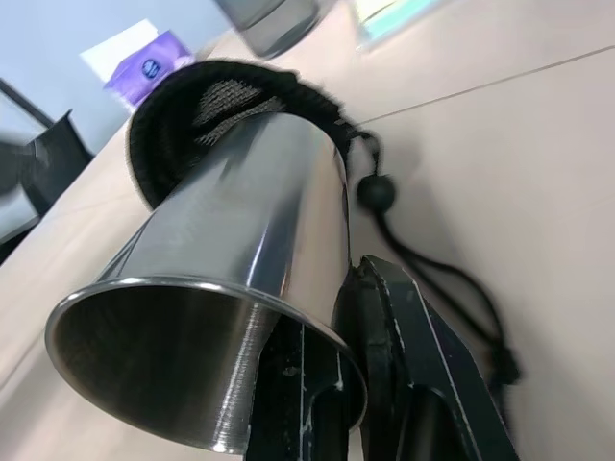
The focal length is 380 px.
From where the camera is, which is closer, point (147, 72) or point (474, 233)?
point (474, 233)

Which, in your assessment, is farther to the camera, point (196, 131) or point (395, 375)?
point (196, 131)

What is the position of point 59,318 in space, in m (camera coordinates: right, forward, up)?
(-0.043, 0.066, -0.015)

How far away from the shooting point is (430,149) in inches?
6.47

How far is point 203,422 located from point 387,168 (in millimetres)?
125

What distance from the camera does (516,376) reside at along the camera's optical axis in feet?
0.301

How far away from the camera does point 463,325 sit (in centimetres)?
10.8

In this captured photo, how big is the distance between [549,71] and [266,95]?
116mm

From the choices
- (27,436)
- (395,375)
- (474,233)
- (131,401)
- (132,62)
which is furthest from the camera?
(132,62)

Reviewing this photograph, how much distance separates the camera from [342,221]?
0.105 m

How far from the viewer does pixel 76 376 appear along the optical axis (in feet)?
0.238

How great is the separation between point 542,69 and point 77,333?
18.6 centimetres

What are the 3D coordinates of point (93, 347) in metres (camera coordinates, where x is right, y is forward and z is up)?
(-0.043, 0.077, -0.024)

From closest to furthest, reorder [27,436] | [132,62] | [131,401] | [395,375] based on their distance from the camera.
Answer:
1. [395,375]
2. [131,401]
3. [27,436]
4. [132,62]

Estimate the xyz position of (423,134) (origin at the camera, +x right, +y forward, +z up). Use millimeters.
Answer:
(54, 172, 44)

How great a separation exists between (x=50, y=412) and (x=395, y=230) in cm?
21.6

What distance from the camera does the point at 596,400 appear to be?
0.081 metres

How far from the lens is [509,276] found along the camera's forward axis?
110 mm

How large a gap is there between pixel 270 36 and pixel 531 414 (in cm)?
37.2

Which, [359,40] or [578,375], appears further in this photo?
[359,40]

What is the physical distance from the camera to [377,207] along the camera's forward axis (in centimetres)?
15.5

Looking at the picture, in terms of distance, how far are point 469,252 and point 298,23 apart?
0.314 m

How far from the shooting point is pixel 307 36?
36.4 cm
